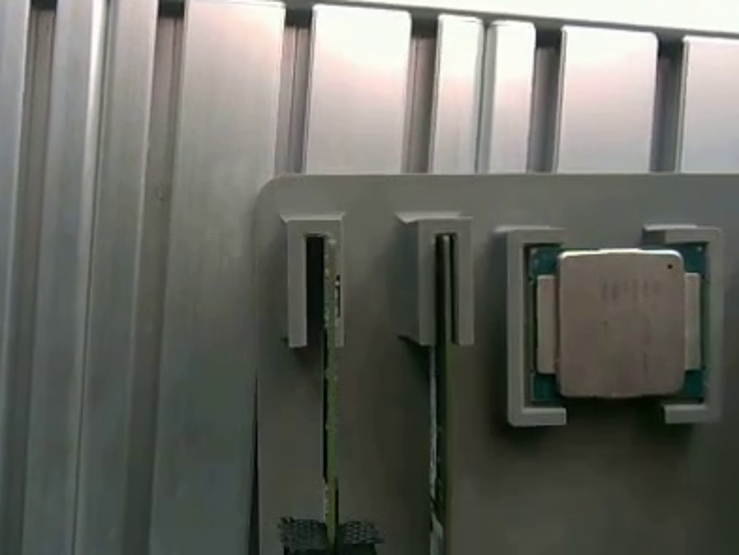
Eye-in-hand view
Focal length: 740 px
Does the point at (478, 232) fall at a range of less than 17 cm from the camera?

Nope

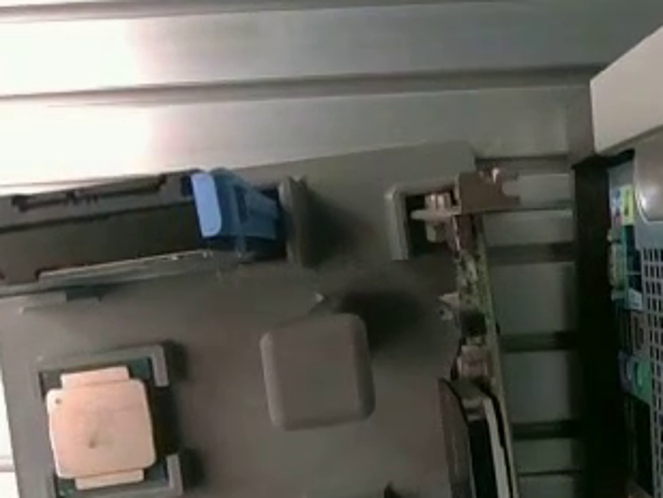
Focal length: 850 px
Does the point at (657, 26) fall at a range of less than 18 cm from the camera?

Nope

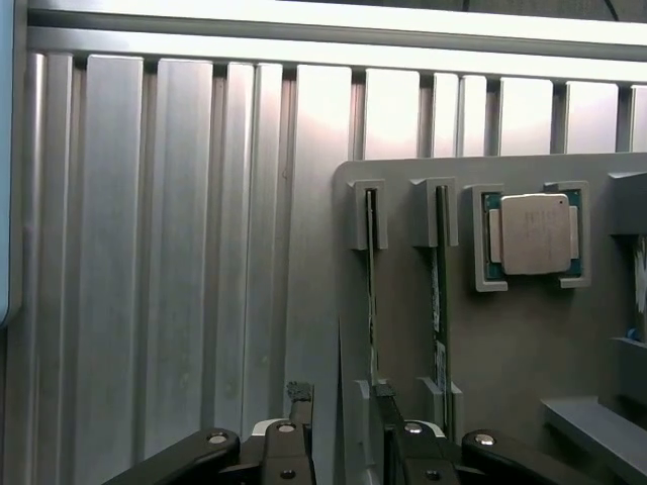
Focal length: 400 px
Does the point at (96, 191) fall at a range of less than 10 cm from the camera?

Nope

